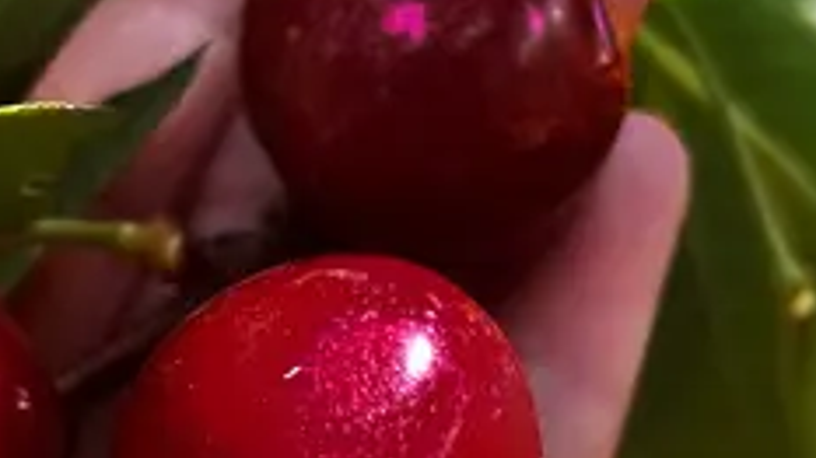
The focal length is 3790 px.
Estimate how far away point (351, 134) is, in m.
0.212
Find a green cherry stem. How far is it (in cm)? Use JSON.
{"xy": [120, 239], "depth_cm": 21.3}
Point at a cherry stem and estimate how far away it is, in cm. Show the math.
Position in the image: (162, 305)
Edges: (57, 375), (278, 215)
Apparent size = sqrt((278 - 57)**2 + (375 - 215)**2) = 273 px
True size ~ 1.6 cm
Distance from the camera = focal length * true size / apparent size = 3790 * 1.6 / 273 = 22.2 cm
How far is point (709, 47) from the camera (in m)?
0.247
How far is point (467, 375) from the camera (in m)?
0.192
